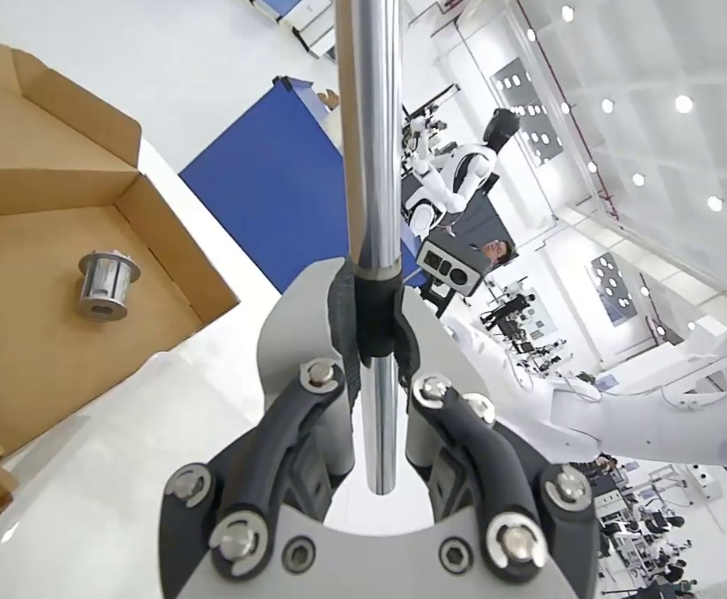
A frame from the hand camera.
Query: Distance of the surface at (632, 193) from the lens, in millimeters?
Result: approx. 6215 millimeters
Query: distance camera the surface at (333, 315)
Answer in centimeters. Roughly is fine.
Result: approx. 11 centimeters
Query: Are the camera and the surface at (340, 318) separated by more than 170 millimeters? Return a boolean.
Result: false
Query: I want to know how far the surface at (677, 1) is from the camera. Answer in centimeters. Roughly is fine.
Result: approx. 365 centimeters
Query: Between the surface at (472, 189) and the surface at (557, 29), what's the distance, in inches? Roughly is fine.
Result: approx. 231 inches
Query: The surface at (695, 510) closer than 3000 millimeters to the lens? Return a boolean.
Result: false
